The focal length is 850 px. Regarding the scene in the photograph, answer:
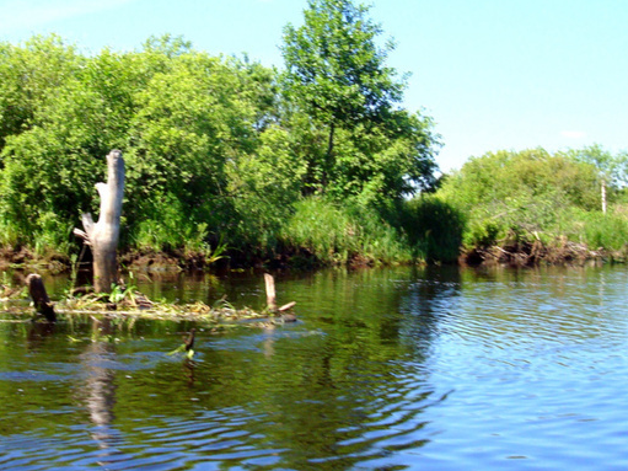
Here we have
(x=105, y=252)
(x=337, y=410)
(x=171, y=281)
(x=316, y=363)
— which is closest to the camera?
(x=337, y=410)

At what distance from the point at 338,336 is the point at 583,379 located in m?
4.81

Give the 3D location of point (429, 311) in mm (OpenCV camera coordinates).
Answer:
(2821, 1861, 21452)

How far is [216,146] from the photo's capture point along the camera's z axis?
1235 inches

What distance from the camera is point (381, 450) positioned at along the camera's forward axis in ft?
28.6

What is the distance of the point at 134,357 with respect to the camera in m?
13.2

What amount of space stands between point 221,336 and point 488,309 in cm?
911

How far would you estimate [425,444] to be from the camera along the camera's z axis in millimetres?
9020

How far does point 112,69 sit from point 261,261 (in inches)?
409

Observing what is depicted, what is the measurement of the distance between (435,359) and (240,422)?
5634 mm

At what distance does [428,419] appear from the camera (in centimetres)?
1014

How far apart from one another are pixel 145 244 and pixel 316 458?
23.1 meters

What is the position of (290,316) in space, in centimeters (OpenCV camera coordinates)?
(-50, 167, 1775)

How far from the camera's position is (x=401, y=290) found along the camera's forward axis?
27330 millimetres

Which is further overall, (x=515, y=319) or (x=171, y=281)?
(x=171, y=281)

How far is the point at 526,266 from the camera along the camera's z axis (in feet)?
151

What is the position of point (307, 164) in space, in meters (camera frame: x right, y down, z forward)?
(-0.33, -3.65, 43.36)

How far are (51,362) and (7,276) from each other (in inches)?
587

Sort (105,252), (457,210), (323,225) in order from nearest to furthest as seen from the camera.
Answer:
1. (105,252)
2. (323,225)
3. (457,210)

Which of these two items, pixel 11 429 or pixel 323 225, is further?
pixel 323 225

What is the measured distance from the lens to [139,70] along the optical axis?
30928 millimetres

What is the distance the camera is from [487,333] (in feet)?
58.0

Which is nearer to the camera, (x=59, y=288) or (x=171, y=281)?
(x=59, y=288)
